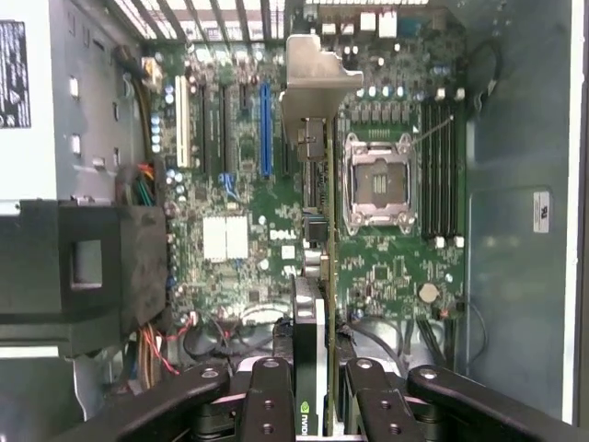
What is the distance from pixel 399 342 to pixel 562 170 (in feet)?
0.78

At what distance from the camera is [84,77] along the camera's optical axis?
0.26m

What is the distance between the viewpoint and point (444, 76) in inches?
14.47

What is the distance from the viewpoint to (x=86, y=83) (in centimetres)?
25.8

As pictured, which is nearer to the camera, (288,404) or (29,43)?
(288,404)

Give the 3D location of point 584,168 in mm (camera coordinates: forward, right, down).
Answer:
(227, 185, -36)

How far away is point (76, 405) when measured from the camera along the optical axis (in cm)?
24.6

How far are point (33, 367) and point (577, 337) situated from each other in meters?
0.36

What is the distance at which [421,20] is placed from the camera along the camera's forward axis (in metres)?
0.35

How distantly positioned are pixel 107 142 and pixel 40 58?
0.08 m

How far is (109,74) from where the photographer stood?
0.29 m

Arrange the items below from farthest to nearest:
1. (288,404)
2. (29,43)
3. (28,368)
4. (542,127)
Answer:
(542,127) > (28,368) > (29,43) > (288,404)

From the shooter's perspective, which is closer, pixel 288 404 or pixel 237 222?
pixel 288 404

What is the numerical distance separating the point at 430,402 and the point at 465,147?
33.7 centimetres

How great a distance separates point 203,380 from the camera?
0.10 metres

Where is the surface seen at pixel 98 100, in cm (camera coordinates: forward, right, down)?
(27.4, -14.9, -9.5)

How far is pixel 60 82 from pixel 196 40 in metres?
0.17

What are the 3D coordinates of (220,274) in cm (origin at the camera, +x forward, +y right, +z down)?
(37.1, -7.5, 5.1)

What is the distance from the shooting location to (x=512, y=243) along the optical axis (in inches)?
11.93

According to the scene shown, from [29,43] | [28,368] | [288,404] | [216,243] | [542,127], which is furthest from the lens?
[216,243]

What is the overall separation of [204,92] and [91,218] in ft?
0.60

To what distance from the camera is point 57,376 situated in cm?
24.1
